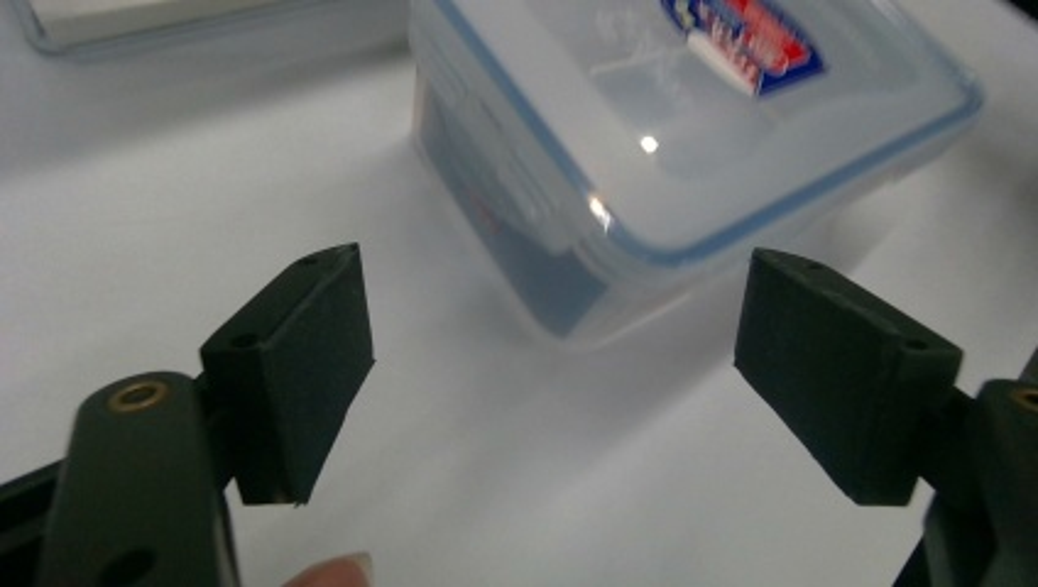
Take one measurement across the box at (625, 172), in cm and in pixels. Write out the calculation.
Physical size ≈ 16.8 cm
Opposite edges: (436, 172), (904, 172)
Size in pixels = 904 - 436 = 468 px
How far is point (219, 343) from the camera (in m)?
0.072
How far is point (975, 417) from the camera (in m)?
0.067
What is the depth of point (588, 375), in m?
0.184
